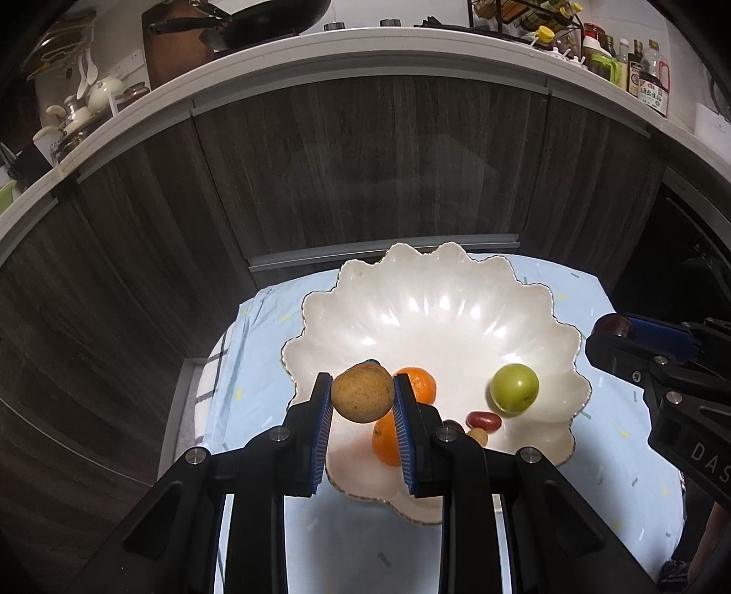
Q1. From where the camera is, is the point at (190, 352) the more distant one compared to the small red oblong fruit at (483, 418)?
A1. Yes.

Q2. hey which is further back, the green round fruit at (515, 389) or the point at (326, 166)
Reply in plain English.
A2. the point at (326, 166)

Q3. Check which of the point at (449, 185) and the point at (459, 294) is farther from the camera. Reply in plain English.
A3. I'd go with the point at (449, 185).

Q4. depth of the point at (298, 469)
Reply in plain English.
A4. Roughly 6.8 cm from the viewpoint.

